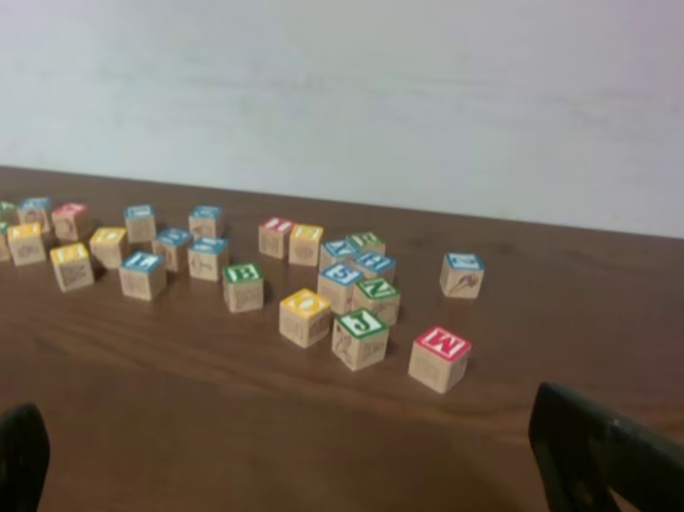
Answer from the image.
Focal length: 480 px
Sweeping the yellow-faced cube seen at x=305, y=306 away from the pale numbered cube seen at x=439, y=350 means moving it which way in the image, left or right?
=> left
Drawing a vertical line through the yellow-faced cube seen at x=305, y=306, how many of the pale numbered cube seen at x=439, y=350 and the yellow-faced cube seen at x=305, y=306 lie strictly to its left in the picture: one or none?
=> none
